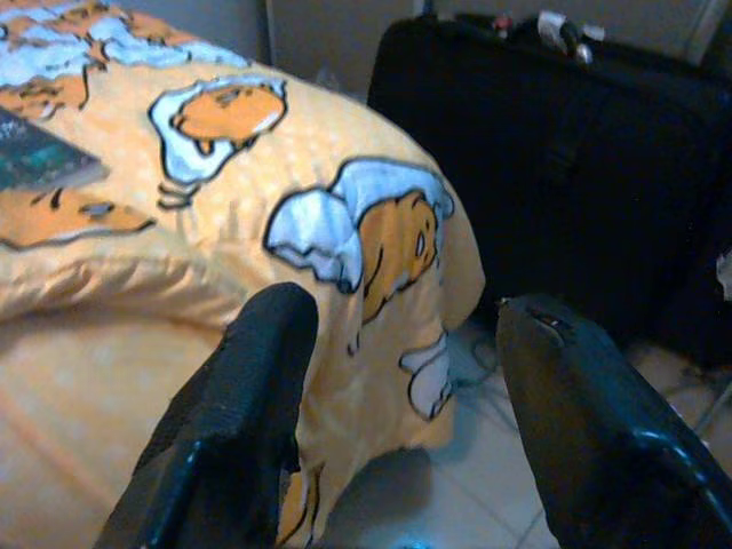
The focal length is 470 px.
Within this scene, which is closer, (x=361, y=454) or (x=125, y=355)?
(x=125, y=355)

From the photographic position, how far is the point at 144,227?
1.025ft

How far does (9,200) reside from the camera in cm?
32.0

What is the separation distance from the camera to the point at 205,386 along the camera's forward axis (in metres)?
0.065

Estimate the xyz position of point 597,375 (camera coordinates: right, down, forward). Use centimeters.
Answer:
(3.3, 1.5, 6.6)

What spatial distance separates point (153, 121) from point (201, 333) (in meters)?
0.283

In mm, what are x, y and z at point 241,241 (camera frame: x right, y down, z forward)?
(-105, -26, 383)

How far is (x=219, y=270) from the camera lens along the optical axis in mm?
311

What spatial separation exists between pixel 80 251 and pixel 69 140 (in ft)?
0.762

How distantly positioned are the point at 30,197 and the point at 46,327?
12.3cm

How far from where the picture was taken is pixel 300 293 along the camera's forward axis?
0.306 feet

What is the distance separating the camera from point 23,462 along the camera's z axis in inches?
9.58

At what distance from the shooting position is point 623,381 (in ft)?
0.214

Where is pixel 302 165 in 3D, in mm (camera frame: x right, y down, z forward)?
(-65, -104, 448)

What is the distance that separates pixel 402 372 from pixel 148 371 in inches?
15.13

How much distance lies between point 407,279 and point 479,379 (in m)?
0.492

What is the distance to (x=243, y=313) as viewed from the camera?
8.8 cm

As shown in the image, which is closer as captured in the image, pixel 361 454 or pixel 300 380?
pixel 300 380

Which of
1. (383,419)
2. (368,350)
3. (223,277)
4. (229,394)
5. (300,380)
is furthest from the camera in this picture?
(383,419)

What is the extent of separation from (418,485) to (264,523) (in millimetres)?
789

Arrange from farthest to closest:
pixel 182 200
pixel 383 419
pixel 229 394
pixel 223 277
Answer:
pixel 383 419
pixel 182 200
pixel 223 277
pixel 229 394

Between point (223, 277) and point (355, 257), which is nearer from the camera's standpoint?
point (223, 277)

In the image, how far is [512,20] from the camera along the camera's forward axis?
89.8 centimetres
